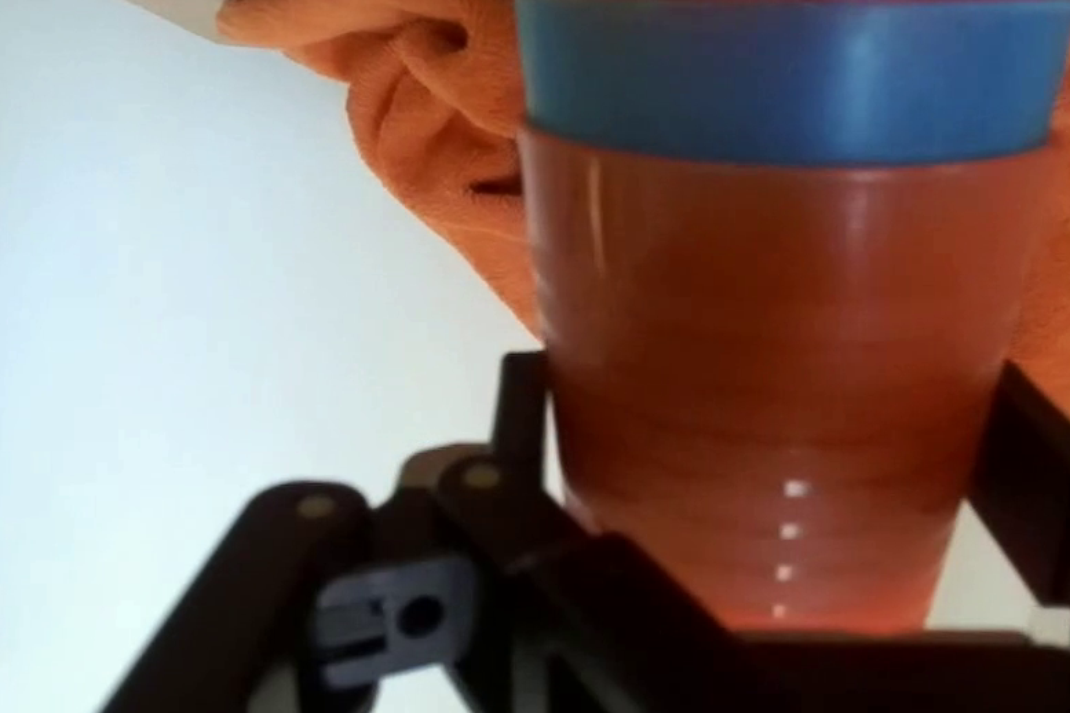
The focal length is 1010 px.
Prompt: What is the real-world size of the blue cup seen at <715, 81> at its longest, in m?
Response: around 0.064 metres

